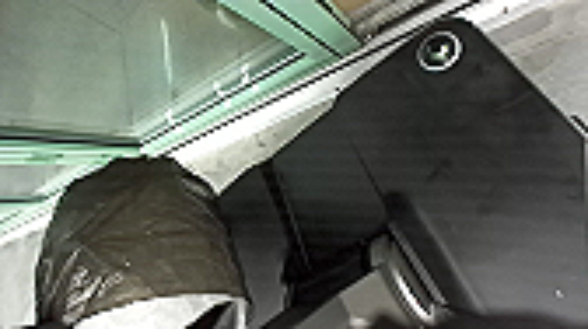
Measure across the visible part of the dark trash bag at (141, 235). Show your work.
True size ≈ 22.8 cm
Edge pixels: (43, 251), (222, 222)
Size in pixels = √((222 - 43)² + (251 - 222)²) = 181 px
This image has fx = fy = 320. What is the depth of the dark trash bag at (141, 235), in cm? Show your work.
Depth = focal length · true size / size in pixels = 320 · 22.8 / 181 = 40.3 cm
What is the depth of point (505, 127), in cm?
37.3
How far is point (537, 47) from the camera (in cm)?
57.2
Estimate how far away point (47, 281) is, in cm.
37.6
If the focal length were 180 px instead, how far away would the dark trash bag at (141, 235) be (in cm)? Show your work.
Depth = focal length · true size / size in pixels = 180 · 22.8 / 181 = 22.7 cm
